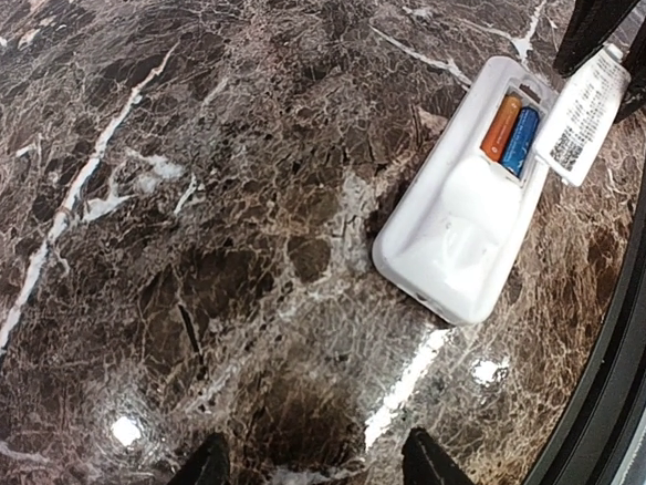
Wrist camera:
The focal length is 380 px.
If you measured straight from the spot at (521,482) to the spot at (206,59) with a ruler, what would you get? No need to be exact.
23 cm

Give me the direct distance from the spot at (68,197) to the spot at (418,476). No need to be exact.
15 cm

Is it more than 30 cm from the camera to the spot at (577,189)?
no

